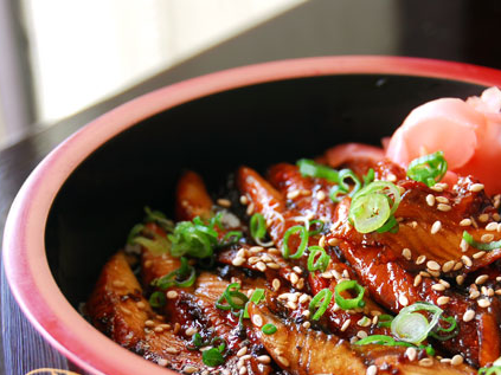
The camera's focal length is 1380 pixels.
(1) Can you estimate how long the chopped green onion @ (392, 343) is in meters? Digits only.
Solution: 0.021
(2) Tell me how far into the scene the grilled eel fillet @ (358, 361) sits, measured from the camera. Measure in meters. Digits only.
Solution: 0.371
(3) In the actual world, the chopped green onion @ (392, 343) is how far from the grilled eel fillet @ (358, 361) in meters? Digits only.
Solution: 0.011
